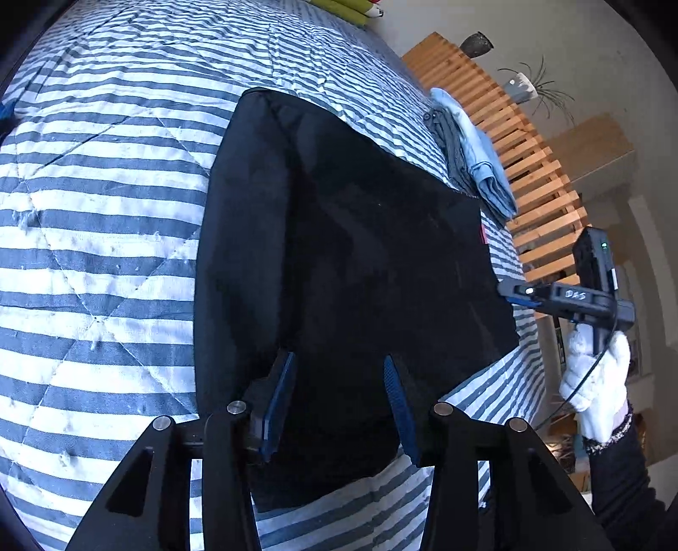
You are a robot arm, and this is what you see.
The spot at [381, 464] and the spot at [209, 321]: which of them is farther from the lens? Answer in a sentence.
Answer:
It's the spot at [381, 464].
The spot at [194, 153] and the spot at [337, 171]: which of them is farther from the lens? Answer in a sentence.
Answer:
It's the spot at [337, 171].
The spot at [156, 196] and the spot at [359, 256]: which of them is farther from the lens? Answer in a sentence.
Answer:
It's the spot at [359, 256].
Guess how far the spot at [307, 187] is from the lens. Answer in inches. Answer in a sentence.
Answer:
The depth is 7.7 inches.
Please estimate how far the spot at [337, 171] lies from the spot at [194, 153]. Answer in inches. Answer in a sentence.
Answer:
I'd say 4.9 inches.
